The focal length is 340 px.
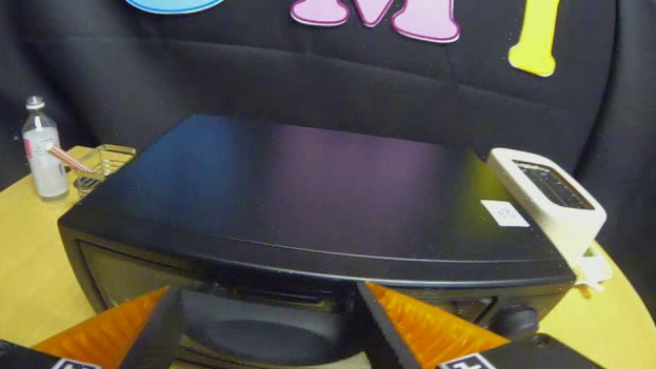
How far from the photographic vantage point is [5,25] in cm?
46.9

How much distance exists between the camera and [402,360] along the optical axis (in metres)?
0.09

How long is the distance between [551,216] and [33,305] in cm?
58.2

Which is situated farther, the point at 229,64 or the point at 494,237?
the point at 229,64

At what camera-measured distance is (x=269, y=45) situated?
2.078 ft

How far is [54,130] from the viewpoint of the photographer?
1.343 ft

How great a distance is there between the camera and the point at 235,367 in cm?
24.2

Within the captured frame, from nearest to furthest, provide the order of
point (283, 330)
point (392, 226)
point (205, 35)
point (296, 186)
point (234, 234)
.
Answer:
point (283, 330) < point (234, 234) < point (392, 226) < point (296, 186) < point (205, 35)

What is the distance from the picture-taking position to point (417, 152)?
32.1 cm

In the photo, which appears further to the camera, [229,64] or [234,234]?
[229,64]

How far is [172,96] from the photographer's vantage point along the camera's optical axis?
2.165 ft

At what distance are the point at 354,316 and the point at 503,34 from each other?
2.604ft

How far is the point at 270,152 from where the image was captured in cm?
27.6

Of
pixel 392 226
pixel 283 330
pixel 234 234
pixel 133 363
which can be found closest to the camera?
pixel 133 363

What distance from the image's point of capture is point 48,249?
1.135 ft

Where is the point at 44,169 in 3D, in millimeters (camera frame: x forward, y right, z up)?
(409, -440, 14)

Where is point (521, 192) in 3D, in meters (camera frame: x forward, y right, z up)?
(0.371, 0.236, -0.018)

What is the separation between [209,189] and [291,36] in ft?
1.78

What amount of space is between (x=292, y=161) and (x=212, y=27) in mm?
518

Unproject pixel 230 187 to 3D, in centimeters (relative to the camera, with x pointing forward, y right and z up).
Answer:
(21.8, -6.3, -0.3)

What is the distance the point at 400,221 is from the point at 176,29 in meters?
0.65

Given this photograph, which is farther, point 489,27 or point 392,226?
point 489,27

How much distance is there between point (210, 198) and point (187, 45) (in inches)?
22.41
